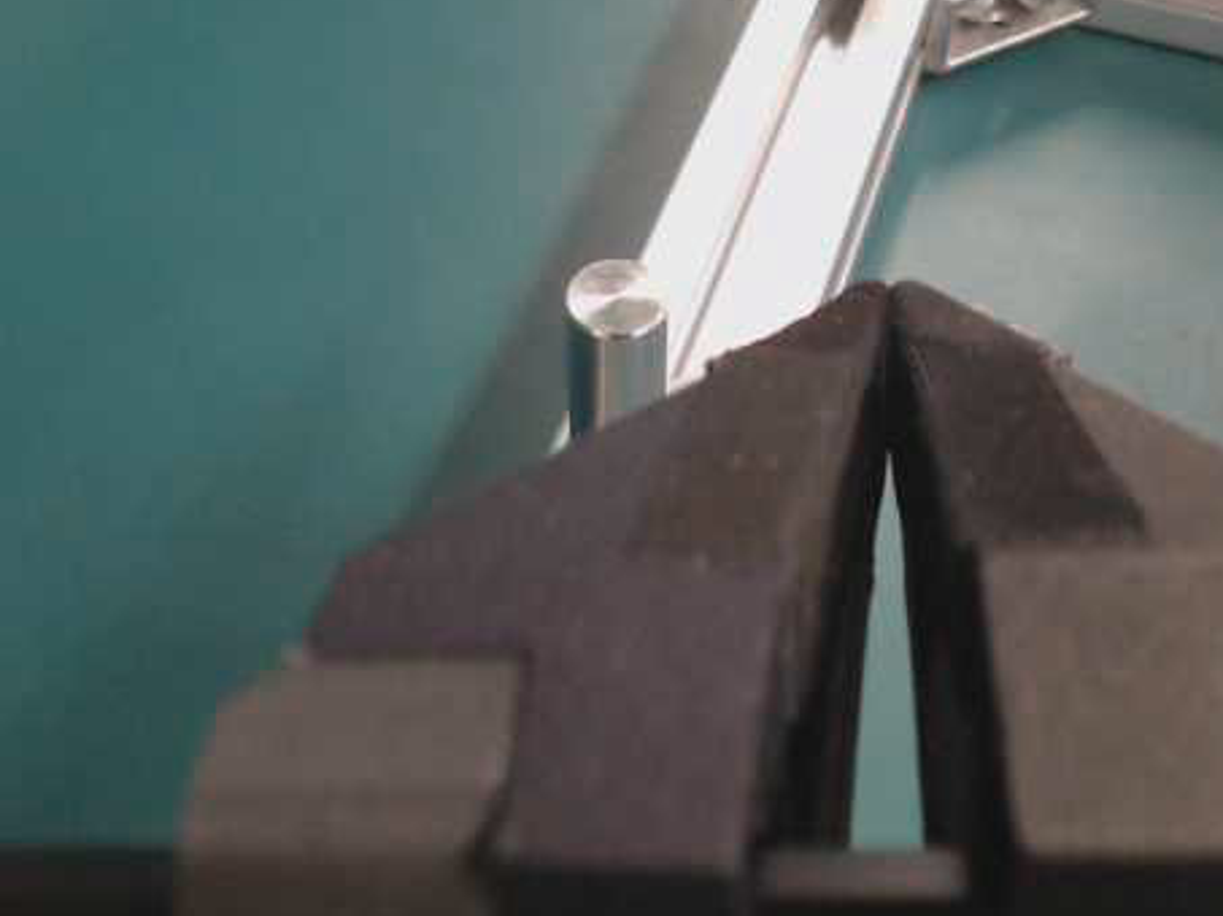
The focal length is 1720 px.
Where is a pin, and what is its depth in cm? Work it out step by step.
Location: (616, 341)
Edge pixels: (568, 349), (665, 349)
Apparent size = 665 - 568 = 97 px
Actual size ≈ 1.1 cm
Distance from the camera = focal length * actual size / apparent size = 1720 * 1.1 / 97 = 19.5 cm
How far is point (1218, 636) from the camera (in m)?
0.07
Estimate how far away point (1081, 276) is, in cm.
31.8
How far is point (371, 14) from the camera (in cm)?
34.8
